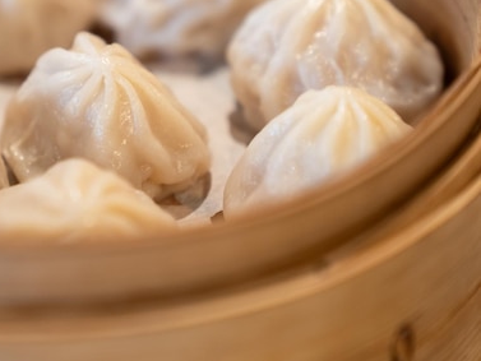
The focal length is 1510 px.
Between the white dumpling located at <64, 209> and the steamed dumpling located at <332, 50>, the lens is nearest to the white dumpling.
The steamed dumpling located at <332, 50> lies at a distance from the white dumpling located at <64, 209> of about 11 cm.
